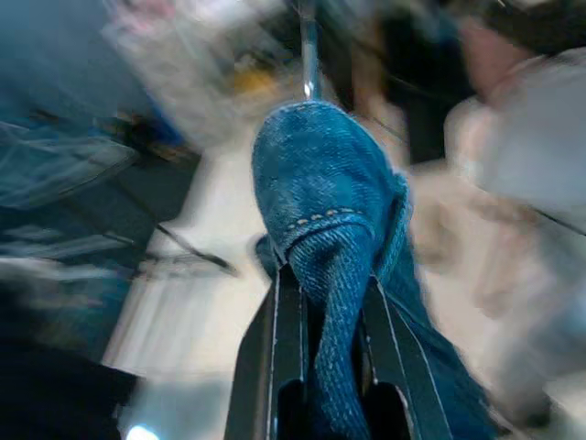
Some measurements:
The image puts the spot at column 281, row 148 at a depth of 0.099 m.
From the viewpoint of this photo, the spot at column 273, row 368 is 0.064 m away.
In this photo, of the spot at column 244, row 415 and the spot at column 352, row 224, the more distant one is the spot at column 352, row 224.
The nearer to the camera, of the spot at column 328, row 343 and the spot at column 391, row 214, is the spot at column 328, row 343.
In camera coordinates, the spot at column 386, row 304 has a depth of 0.077 m.
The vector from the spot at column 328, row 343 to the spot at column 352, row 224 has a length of 0.026 m.
